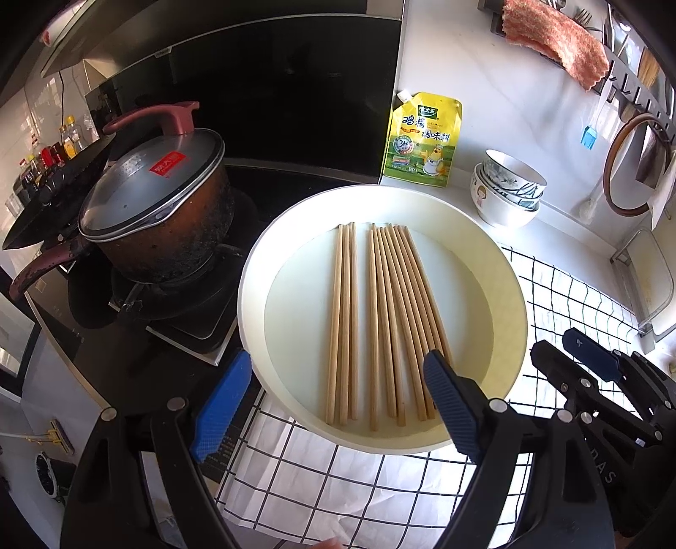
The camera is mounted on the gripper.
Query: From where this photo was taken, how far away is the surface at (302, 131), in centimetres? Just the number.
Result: 39.1
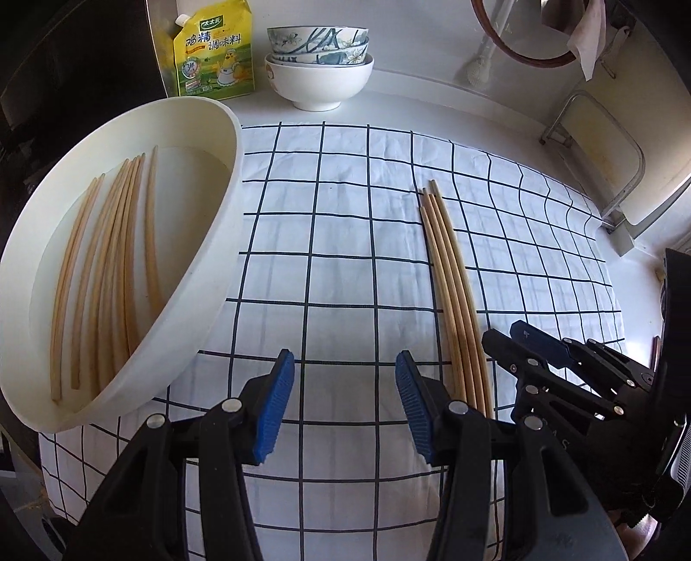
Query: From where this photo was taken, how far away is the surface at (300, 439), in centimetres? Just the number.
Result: 14.2
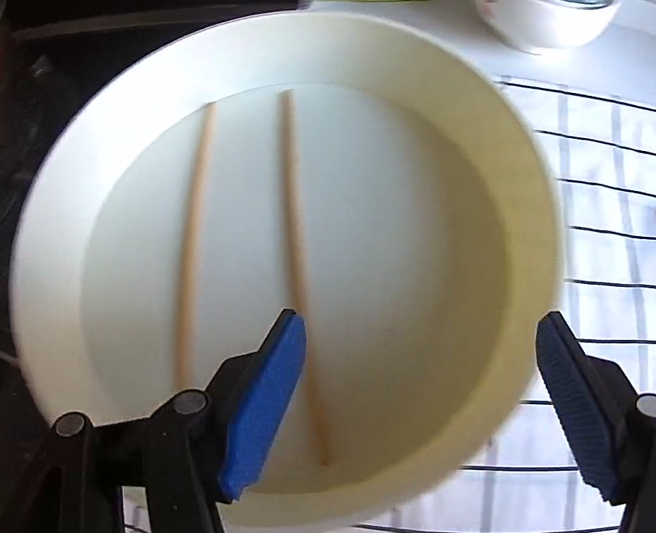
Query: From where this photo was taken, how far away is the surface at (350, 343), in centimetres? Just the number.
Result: 22.0
